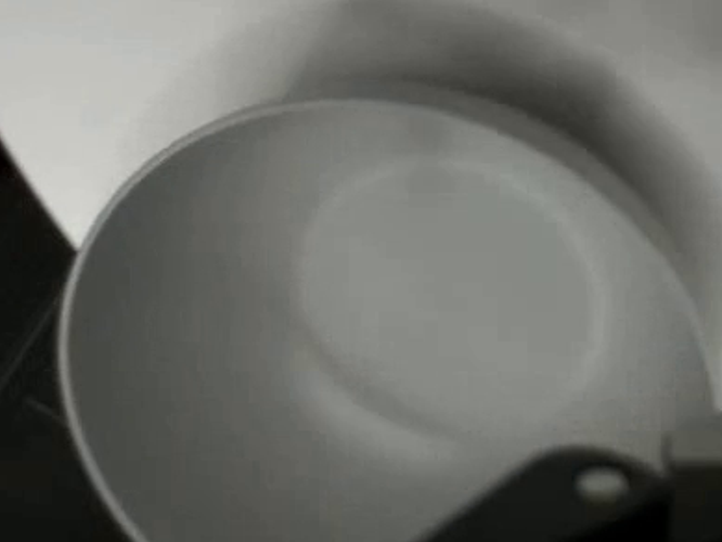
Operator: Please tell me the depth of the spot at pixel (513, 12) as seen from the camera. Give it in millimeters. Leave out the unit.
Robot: 359
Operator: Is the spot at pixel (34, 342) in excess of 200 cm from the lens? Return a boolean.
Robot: False
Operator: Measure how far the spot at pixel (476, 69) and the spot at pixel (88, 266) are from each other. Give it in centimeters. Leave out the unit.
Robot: 11.1
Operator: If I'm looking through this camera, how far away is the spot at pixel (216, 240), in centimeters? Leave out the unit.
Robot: 38.2
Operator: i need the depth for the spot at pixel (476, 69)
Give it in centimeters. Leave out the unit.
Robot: 37.0
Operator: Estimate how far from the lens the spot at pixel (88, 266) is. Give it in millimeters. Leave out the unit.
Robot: 348
